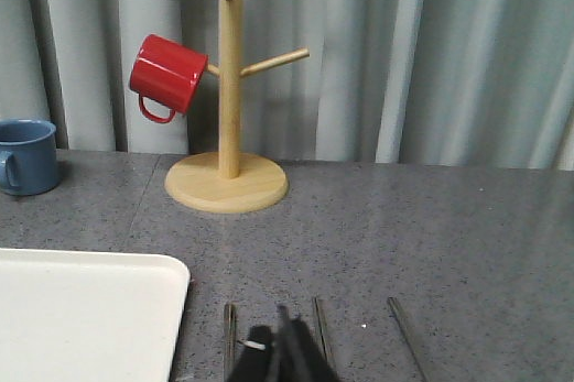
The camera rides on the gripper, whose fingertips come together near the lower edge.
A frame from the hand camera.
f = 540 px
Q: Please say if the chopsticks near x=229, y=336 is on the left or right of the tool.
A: Left.
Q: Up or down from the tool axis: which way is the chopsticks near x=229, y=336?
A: Down.
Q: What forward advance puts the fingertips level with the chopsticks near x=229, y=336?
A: 27.7 centimetres.
